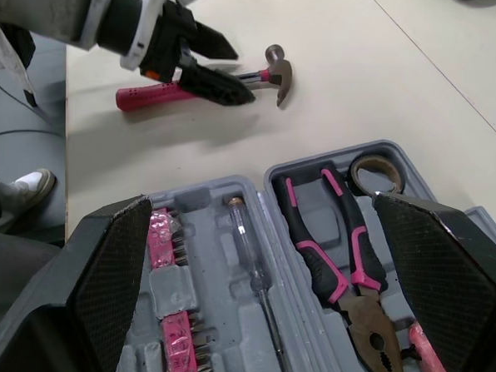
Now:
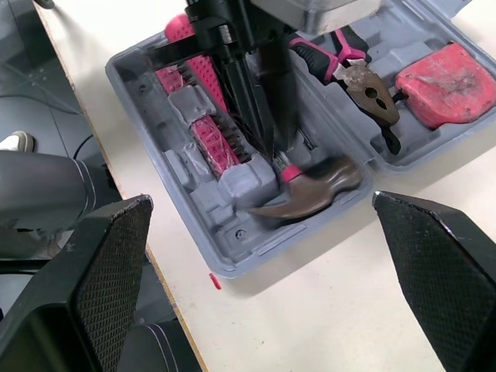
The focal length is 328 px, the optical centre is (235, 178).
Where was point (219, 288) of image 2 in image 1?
out of view
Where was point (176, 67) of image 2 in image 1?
[170, 238]
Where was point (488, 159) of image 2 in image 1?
out of view
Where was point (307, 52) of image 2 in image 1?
[316, 262]
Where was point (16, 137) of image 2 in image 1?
[39, 174]
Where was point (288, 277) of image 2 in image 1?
out of view
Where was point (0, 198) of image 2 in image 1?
out of view
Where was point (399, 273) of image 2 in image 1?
on the gripper
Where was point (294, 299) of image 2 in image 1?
out of view
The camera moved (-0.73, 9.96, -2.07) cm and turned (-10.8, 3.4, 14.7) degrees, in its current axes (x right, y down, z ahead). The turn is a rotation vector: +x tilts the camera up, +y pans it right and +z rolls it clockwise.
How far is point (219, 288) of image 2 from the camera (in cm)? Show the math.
Match in image 1: out of view, so can't triangulate
Estimated depth: about 21.2 cm
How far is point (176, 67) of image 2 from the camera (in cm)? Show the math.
Match in image 1: (170, 238)
Lens distortion: small
With the camera's turn undone = (170, 238) rotated by (10.8, -3.4, -14.7) degrees = (161, 193)
Parallax in y = 193 - 67 = 126 px
Pixels from centre = 193 - 178 = 15 px
Depth = (focal length * move down - pixels from centre * move ahead) / parallax = (328 * 9.96 - 15 * (-2.07)) / 126 = (3266.88 - (-31.05)) / 126 = 3297.93 / 126 = 26.2 cm
